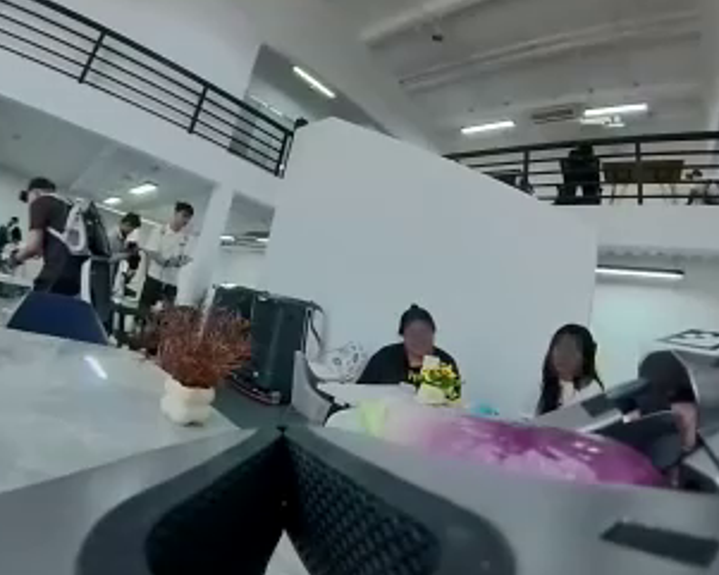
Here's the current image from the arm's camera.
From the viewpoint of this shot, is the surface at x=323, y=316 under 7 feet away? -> no
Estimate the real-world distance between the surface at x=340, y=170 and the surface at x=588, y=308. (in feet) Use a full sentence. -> As the crow flies, the surface at x=340, y=170 to the surface at x=588, y=308 is 10 feet.
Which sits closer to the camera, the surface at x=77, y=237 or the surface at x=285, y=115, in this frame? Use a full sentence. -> The surface at x=77, y=237 and the surface at x=285, y=115 differ in depth, and the closer of them is the surface at x=77, y=237.
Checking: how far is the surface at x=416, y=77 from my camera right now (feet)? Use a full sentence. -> The depth of the surface at x=416, y=77 is 23 feet.
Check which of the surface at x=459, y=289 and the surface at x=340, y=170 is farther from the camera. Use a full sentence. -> Comparing the surface at x=459, y=289 with the surface at x=340, y=170, the object at greater depth is the surface at x=340, y=170.
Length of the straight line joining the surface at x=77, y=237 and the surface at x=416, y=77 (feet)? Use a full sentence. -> As the crow flies, the surface at x=77, y=237 to the surface at x=416, y=77 is 24 feet.
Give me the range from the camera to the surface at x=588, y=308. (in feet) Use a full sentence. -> Measured from the camera, the surface at x=588, y=308 is 9 feet away.
